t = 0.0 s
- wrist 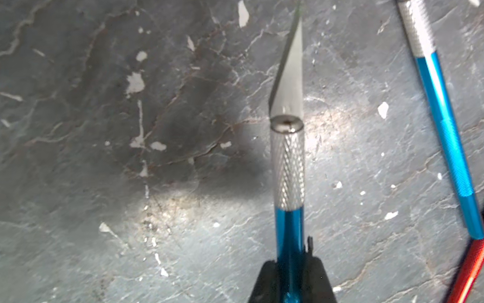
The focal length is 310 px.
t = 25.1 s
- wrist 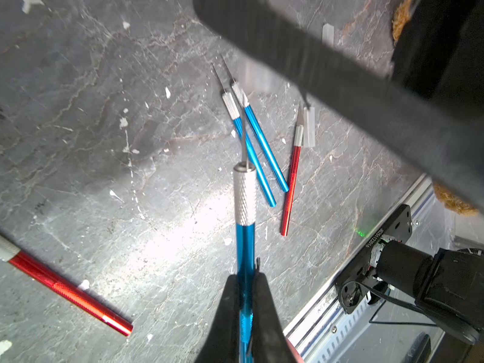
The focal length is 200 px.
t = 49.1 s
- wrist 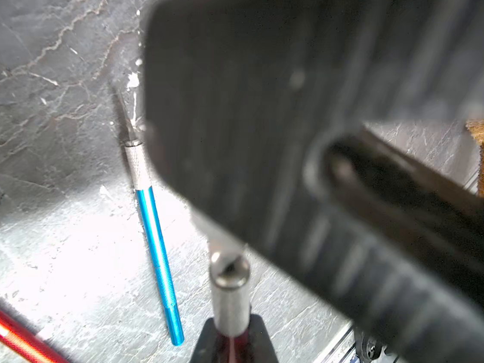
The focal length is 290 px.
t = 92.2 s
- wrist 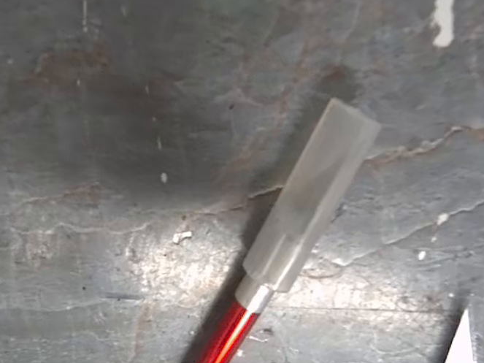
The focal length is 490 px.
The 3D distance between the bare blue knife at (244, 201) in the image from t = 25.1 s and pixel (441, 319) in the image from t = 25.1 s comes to 31 centimetres.
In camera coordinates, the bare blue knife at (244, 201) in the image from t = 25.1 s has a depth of 8 centimetres.
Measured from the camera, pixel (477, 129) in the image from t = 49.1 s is 31 centimetres away.
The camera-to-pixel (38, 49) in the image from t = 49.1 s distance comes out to 10 centimetres.
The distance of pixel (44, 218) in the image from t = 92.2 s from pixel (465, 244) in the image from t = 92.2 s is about 10 centimetres.
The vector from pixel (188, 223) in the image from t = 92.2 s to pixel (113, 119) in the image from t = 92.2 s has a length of 3 centimetres.
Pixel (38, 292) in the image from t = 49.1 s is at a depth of 12 centimetres.
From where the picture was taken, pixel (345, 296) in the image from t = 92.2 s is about 13 centimetres away.
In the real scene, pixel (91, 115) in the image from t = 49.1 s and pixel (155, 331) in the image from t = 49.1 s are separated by 12 centimetres, point to point.
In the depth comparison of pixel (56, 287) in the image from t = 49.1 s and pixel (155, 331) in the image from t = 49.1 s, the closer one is pixel (56, 287) in the image from t = 49.1 s.
